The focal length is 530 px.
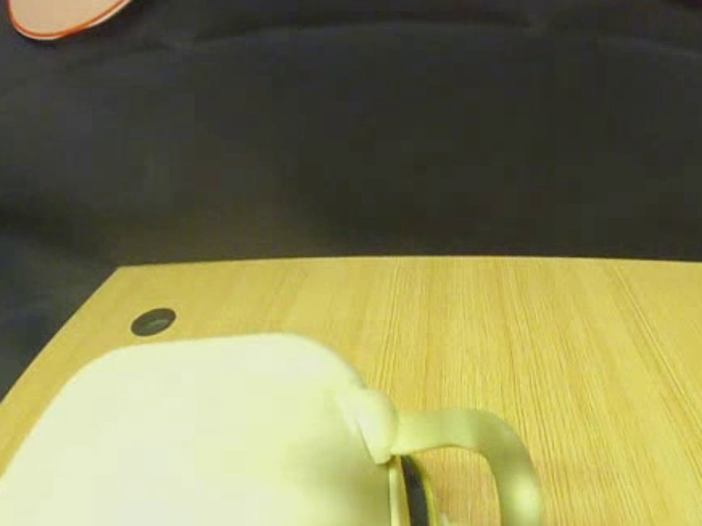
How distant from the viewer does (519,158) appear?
53.8 centimetres

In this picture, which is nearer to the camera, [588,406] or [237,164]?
[588,406]

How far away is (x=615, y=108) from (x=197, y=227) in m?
0.53

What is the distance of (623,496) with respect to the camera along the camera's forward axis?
304mm

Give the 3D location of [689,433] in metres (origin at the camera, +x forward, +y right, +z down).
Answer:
(0.340, 0.280, 0.159)

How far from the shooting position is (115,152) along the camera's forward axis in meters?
0.60

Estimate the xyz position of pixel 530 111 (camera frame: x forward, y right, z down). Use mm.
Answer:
(500, 176, -187)

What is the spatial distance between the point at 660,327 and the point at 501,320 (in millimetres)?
178

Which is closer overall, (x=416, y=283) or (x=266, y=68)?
(x=266, y=68)

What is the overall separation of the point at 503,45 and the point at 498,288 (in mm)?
316

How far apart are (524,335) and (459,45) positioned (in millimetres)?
347

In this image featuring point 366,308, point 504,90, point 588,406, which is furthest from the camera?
point 366,308

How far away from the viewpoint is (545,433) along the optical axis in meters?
0.38

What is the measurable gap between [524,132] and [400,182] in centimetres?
15.3

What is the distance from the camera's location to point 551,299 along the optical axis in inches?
21.79

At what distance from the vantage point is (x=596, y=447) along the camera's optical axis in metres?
0.35

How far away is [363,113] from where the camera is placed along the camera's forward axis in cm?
53.6

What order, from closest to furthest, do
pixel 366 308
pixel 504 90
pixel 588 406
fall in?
pixel 588 406 < pixel 504 90 < pixel 366 308

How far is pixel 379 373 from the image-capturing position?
48.7 centimetres

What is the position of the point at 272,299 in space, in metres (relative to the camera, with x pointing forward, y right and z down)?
(0.640, -0.099, 0.049)

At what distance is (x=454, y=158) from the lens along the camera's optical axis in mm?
553

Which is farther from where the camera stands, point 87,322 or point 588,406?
point 87,322

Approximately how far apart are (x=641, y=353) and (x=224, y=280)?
1.755 feet
